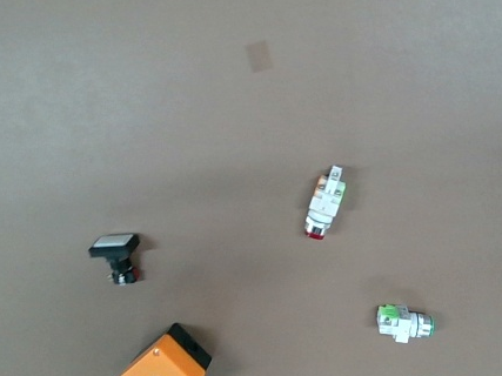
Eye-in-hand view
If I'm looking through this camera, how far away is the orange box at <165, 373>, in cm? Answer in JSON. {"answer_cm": 53}
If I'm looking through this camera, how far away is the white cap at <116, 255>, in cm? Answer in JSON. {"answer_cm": 53}
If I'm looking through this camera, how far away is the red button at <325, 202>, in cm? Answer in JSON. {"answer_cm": 49}
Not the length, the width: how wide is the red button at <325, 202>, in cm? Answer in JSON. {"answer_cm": 3}
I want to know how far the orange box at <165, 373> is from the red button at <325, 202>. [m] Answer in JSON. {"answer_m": 0.28}
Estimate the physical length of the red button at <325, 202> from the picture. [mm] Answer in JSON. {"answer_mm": 82}
